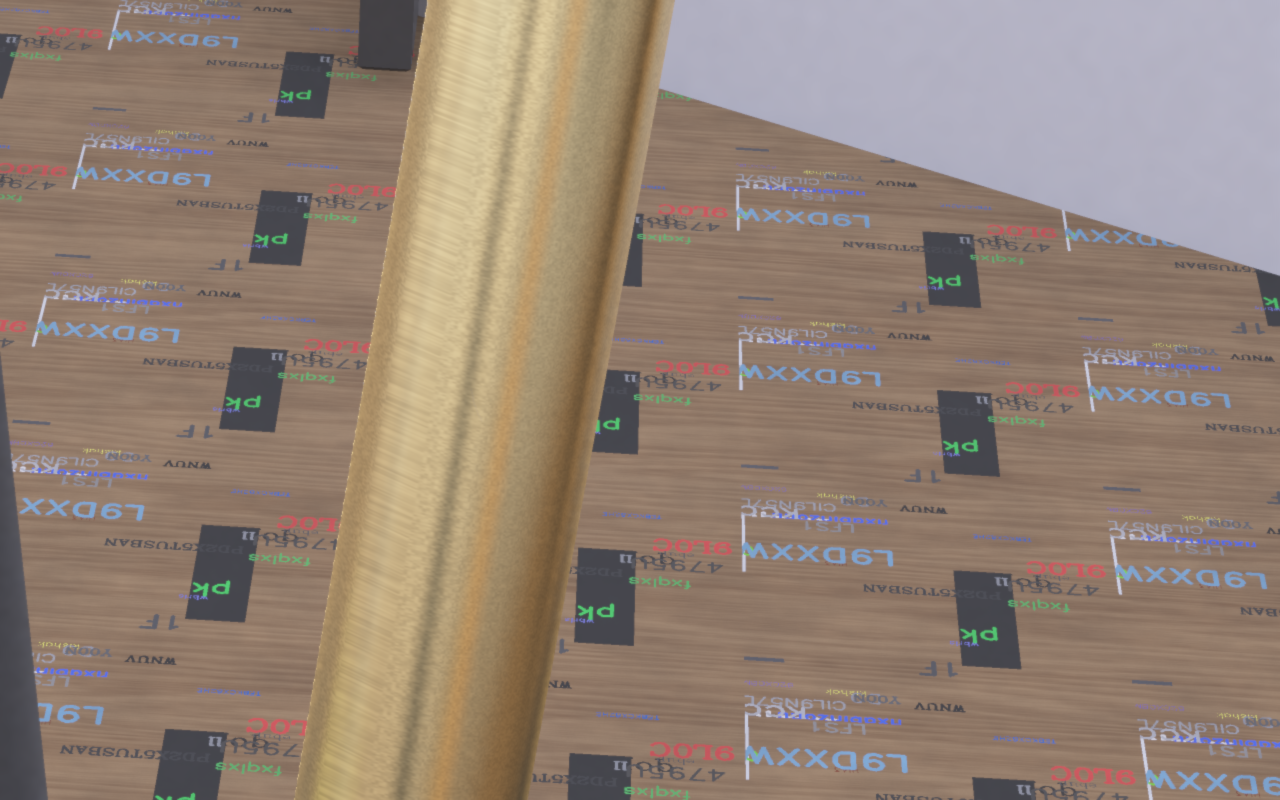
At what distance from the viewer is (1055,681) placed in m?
2.988

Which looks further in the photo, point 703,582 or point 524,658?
point 703,582

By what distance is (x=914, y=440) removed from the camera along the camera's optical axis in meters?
3.246

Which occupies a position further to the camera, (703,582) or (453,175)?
(703,582)

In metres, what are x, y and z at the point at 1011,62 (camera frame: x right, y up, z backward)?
(0.273, 0.248, -3.540)

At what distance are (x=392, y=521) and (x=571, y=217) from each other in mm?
70

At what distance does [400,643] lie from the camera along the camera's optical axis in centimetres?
92.1

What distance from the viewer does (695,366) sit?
3318 millimetres

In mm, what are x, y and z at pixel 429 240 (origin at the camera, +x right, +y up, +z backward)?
(-39, 30, -900)

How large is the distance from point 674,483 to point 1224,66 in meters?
0.566

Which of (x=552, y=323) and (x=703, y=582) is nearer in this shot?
(x=552, y=323)

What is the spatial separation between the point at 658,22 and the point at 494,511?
0.098 m

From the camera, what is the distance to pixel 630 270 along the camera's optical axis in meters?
3.438

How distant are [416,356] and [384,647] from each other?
0.058 metres

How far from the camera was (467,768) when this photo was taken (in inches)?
36.63

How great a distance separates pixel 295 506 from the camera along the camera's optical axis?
10.223ft

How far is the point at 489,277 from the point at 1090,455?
2371 millimetres

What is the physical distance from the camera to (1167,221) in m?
3.526

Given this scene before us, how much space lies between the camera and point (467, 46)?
34.92 inches

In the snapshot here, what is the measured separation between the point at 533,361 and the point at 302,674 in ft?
6.733

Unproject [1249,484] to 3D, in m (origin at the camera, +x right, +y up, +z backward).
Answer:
(0.408, -0.057, -3.223)
